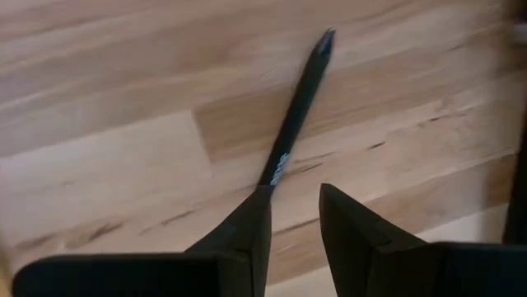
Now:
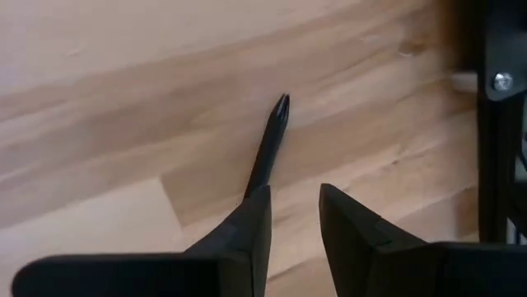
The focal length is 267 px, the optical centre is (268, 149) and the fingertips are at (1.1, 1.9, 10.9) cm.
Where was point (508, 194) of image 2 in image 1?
out of view
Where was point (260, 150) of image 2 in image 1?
[296, 93]
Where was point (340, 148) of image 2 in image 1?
[380, 97]
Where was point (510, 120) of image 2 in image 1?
out of view
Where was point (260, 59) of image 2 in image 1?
out of view
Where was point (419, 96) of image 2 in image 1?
[469, 48]
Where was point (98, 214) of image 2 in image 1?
[128, 142]
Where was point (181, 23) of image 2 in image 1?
out of view
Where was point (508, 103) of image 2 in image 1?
out of view
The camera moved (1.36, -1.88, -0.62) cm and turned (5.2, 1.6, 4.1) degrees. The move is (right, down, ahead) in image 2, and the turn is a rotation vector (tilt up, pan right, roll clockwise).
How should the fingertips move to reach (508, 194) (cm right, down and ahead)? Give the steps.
Match in image 1: out of view, so can't triangulate
Depth by eye ≈ 18.6 cm
Right of the camera ≈ 17.0 cm
Down from the camera ≈ 3.2 cm
From the fingertips = (right, down, depth) − fingertips = (17.0, 3.2, 18.6) − (1.1, 1.9, 10.9) = (15.9, 1.3, 7.7) cm
Between the fingers? no
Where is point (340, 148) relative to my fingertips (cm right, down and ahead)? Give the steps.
Match in image 1: (380, 97)
Lens distortion: small
Corrected for the turn = (380, 97) rotated by (-5.2, -1.6, -4.1) degrees = (367, 115)
Shift in y = 115 − 148 = -33 px
Pixels from centre = 115 − 149 = -34 px
Depth = (focal length × move down − pixels from centre × move ahead) ÷ shift = (267 × (-1.88) − (-34) × (-0.62)) ÷ (-33) = (-501.96 − 21.08) ÷ (-33) = -523.04 ÷ (-33) = 15.8 cm
Right of the camera = (x − centre x) × depth ÷ focal length = (340 − 268) × 15.8 ÷ 267 = 4.3 cm
Down from the camera = (y − centre y) × depth ÷ focal length = (148 − 149) × 15.8 ÷ 267 = -0.1 cm
From the fingertips = (right, down, depth) − fingertips = (4.3, -0.1, 15.8) − (1.1, 1.9, 10.9) = (3.2, -2.0, 4.9) cm
Between the fingers? no
